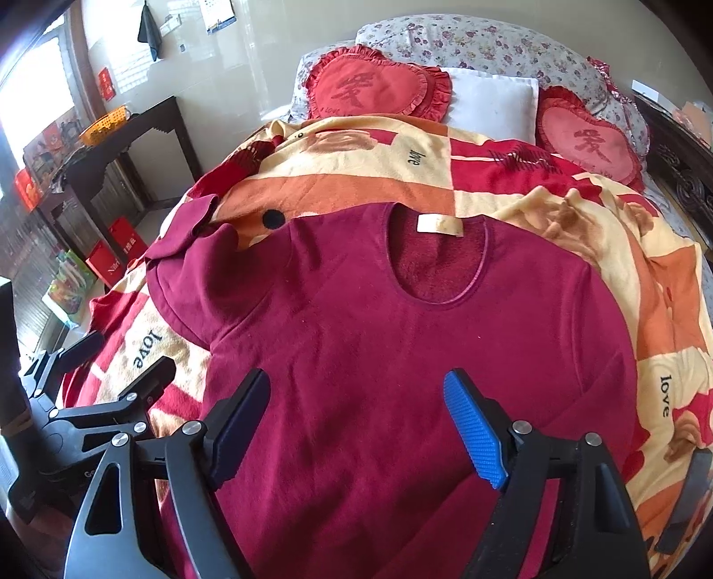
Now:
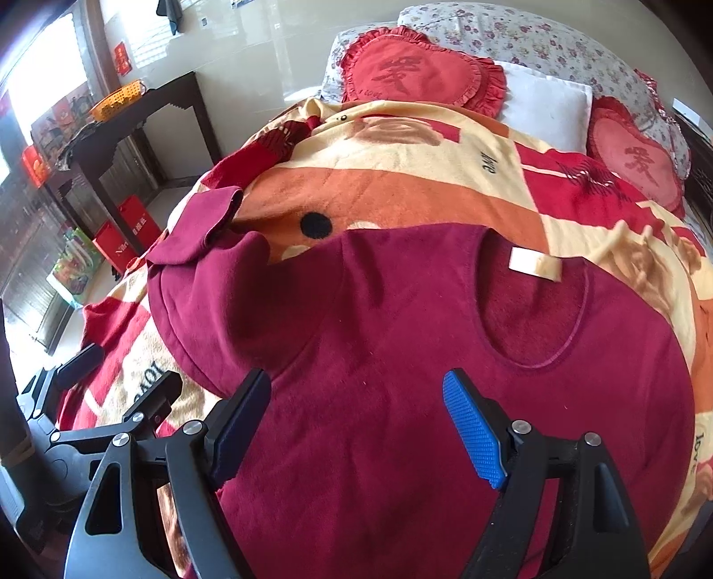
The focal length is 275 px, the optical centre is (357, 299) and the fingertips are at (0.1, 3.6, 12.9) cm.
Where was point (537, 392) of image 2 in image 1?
[449, 324]
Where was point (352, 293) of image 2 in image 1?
[297, 264]
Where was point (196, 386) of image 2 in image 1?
[183, 343]
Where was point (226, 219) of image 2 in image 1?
[206, 218]
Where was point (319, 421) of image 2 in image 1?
[270, 351]
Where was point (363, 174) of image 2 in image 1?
[309, 178]
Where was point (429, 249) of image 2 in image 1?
[353, 224]
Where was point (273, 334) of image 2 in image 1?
[239, 293]
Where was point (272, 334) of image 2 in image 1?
[238, 293]
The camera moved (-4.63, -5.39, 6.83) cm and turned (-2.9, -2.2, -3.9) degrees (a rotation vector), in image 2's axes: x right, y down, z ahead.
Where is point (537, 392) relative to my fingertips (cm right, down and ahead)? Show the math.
Match in image 1: (449, 324)
Lens distortion: too large to triangulate
Estimated depth: about 16.0 cm
Right of the camera: about 13.1 cm
Down from the camera: about 6.8 cm
From the fingertips = (right, down, depth) - fingertips = (13.1, 6.8, 16.0) - (0.1, 3.6, 12.9) = (13.0, 3.2, 3.1) cm
Between the fingers? no
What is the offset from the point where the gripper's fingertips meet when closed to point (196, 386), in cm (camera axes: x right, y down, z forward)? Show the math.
Match in image 1: (183, 343)
Lens distortion: too large to triangulate
Estimated depth: about 20.9 cm
Right of the camera: about -14.6 cm
Down from the camera: about 7.9 cm
From the fingertips = (right, down, depth) - fingertips = (-14.6, 7.9, 20.9) - (0.1, 3.6, 12.9) = (-14.7, 4.3, 8.0) cm
Between the fingers? no
